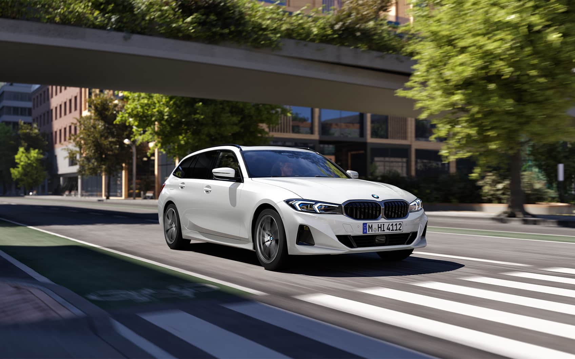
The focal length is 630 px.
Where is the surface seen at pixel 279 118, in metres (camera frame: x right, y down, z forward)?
(-0.44, -3.41, 34.91)

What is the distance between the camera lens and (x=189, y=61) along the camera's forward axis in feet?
73.9

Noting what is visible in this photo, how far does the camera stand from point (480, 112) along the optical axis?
16.8 m

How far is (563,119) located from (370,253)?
32.1 feet

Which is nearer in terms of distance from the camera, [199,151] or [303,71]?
[199,151]

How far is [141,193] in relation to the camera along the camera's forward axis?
195 ft

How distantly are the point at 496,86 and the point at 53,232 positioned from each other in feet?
38.0

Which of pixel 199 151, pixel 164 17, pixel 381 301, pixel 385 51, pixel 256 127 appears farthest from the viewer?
pixel 256 127

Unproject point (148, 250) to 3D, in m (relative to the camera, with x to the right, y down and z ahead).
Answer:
(-2.25, 1.15, 10.23)

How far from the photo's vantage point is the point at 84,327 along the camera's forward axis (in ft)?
15.2

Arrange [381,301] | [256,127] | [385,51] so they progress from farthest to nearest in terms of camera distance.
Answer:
[256,127] → [385,51] → [381,301]

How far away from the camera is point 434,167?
61031 mm

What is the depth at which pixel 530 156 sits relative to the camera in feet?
88.3

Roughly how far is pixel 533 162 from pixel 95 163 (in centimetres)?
3814

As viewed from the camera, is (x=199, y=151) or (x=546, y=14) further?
(x=546, y=14)

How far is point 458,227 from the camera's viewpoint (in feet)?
53.6

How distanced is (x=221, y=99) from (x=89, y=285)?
2441 cm

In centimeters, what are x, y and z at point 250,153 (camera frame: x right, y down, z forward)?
(-53, -36, 884)

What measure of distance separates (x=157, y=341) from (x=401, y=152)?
5601 cm

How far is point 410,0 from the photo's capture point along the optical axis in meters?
18.6

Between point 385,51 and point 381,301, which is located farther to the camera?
point 385,51

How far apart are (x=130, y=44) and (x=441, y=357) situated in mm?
19361

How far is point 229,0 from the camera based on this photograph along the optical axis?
23.1 meters
